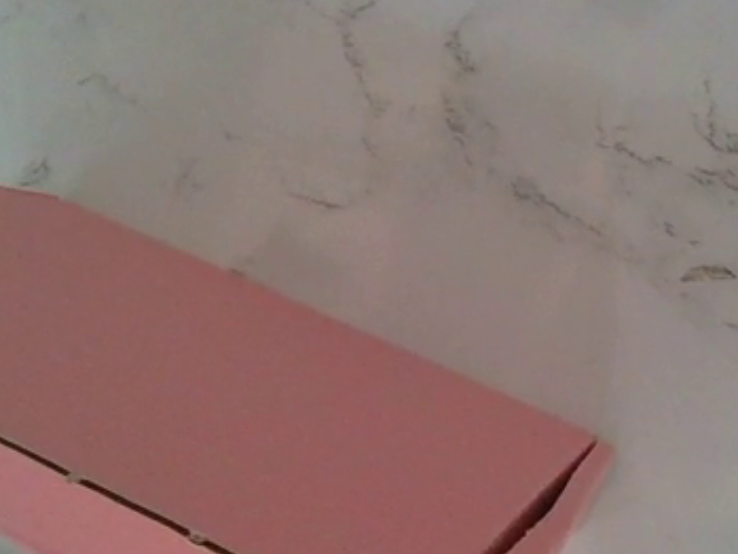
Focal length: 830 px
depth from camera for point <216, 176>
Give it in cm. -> 28.3
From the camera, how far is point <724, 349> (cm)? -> 22.0
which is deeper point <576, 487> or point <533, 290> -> point <533, 290>
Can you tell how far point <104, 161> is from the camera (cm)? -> 29.9
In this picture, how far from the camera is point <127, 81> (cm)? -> 30.2
